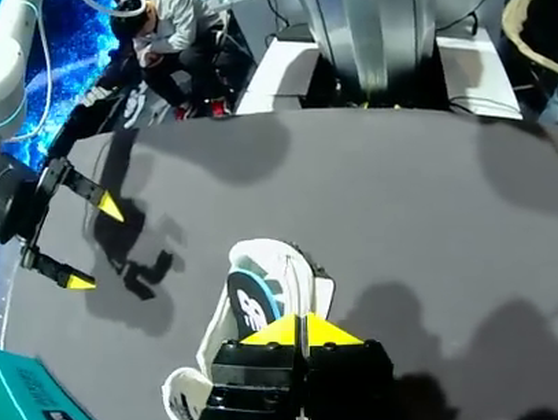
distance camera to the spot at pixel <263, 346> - 4 inches
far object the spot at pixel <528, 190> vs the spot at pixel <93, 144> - the spot at pixel <93, 144>
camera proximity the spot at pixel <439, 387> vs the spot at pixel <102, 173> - the spot at pixel <439, 387>
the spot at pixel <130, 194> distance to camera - 20 inches
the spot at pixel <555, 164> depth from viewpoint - 10 inches
